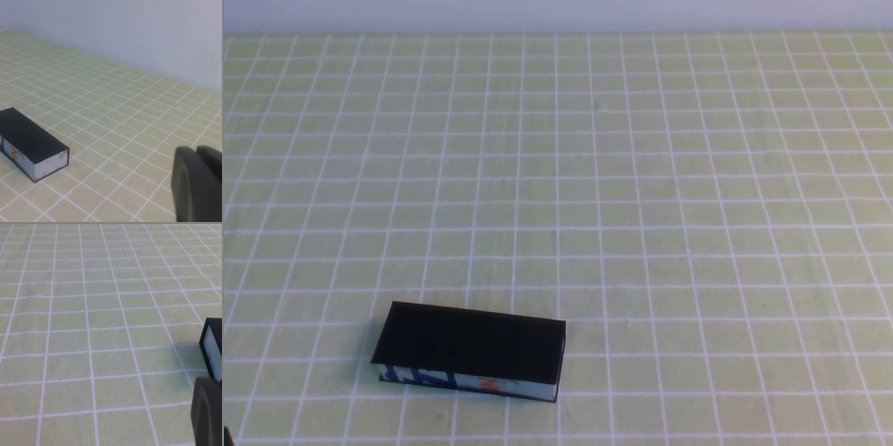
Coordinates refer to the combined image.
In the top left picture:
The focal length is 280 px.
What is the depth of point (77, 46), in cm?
98.2
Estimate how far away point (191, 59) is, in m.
0.788
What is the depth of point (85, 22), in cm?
92.5
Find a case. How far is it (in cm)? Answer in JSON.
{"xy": [25, 141], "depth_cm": 45.2}
